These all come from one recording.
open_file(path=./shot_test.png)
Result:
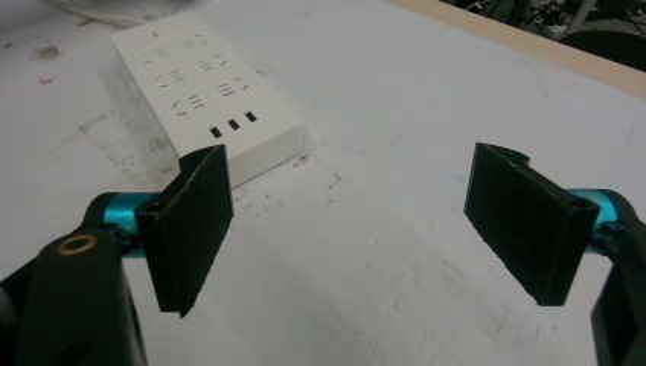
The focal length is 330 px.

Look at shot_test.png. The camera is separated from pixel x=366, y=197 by 9.2 inches.
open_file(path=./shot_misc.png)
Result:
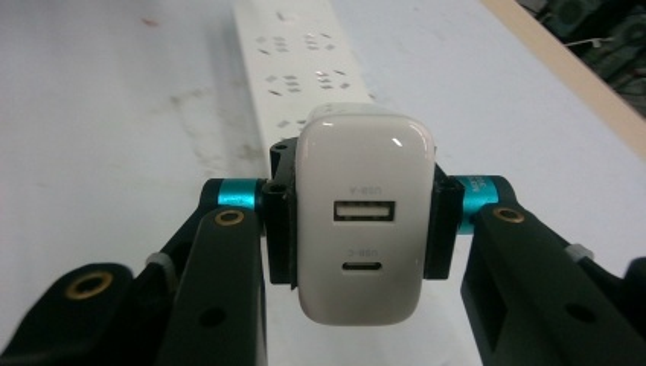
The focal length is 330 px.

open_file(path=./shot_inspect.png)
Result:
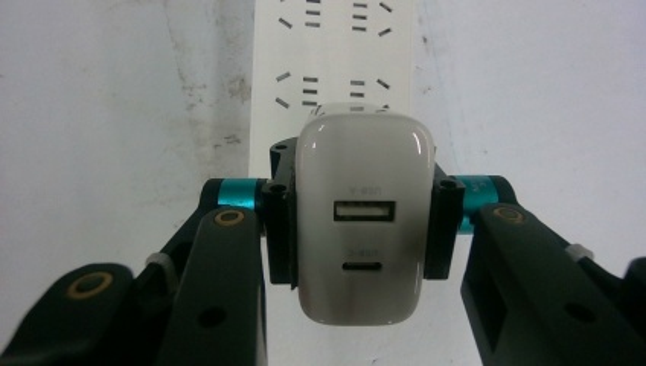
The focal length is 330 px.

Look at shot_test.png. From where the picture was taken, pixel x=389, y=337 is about 6.9 inches away.
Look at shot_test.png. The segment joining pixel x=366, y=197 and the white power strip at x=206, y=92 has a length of 5.9 inches.
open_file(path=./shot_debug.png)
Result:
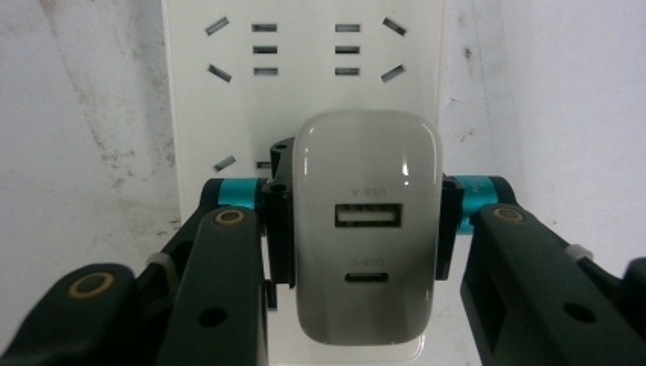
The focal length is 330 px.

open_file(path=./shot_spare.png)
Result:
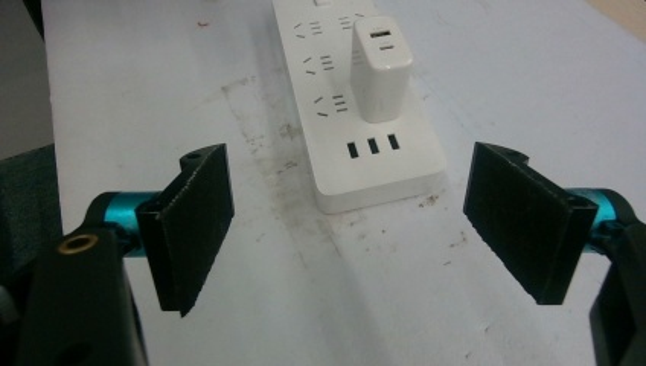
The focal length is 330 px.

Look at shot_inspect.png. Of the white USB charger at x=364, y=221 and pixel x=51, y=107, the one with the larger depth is pixel x=51, y=107.
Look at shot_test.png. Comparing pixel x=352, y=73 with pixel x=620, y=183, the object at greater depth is pixel x=352, y=73.
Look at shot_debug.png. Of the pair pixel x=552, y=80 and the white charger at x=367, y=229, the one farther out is pixel x=552, y=80.
